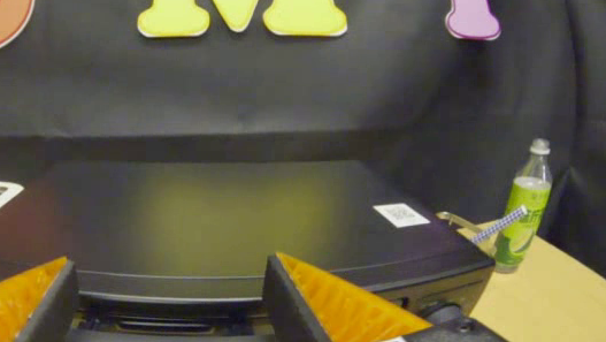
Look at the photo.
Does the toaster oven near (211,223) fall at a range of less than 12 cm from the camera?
no
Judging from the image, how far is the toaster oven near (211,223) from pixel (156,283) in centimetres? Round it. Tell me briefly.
The toaster oven near (211,223) and pixel (156,283) are 7 cm apart.
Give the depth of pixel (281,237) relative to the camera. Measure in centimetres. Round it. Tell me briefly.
The camera is separated from pixel (281,237) by 22 cm.
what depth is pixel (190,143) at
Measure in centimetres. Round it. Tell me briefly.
Seen from the camera, pixel (190,143) lies at a depth of 52 cm.
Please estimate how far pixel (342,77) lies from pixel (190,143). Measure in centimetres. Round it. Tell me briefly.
The real-world distance between pixel (342,77) and pixel (190,143) is approximately 26 cm.
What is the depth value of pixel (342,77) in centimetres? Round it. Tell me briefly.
From the lens, pixel (342,77) is about 58 cm away.
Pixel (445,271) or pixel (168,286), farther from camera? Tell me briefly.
Between pixel (445,271) and pixel (168,286), the object deeper in the scene is pixel (445,271).
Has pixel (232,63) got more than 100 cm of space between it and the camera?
no
